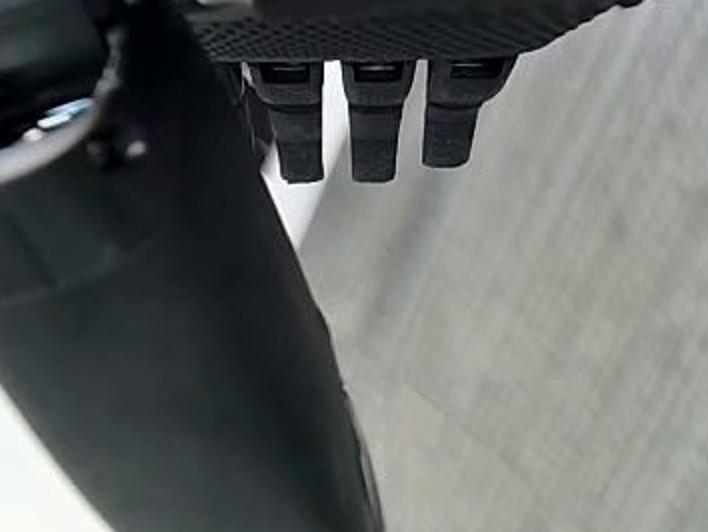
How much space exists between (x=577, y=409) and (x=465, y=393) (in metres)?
0.152

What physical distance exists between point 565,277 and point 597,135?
0.177 meters

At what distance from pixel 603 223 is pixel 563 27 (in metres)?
0.678

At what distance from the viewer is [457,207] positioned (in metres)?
0.873

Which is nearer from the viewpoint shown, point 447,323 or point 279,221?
point 279,221

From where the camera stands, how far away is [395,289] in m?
0.930

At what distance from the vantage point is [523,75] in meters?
0.831

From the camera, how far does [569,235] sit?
29.06 inches

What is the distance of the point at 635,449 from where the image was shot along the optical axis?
64.3cm

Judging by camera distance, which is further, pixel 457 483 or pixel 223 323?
pixel 457 483

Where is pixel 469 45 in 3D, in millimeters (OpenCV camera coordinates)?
(17, -32, 87)

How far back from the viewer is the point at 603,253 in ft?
2.311

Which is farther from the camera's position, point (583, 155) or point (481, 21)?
point (583, 155)

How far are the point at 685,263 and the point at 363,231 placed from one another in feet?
1.641

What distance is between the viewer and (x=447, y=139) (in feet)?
0.528

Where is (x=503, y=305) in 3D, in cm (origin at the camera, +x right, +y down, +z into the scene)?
(19.0, 5.0, 78.8)

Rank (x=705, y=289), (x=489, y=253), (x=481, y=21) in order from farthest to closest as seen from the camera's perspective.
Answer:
1. (x=489, y=253)
2. (x=705, y=289)
3. (x=481, y=21)

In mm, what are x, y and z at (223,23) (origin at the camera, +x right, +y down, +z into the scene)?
(-16, -30, 72)

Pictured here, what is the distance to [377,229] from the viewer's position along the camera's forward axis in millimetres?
988

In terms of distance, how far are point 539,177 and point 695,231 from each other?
0.202 m

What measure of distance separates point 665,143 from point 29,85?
0.738 metres

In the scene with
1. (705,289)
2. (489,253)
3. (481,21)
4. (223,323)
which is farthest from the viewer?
(489,253)

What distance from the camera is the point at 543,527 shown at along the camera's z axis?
698 mm
